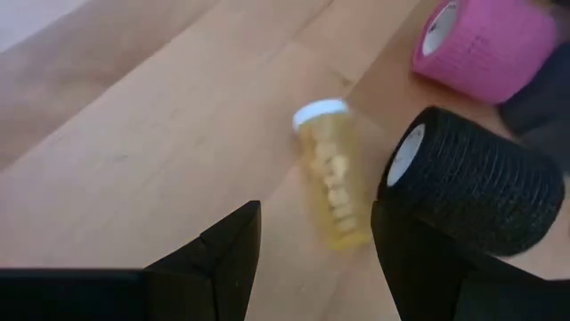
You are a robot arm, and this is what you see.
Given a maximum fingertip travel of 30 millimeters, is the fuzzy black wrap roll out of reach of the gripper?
yes
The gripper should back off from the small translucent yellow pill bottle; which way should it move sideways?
left
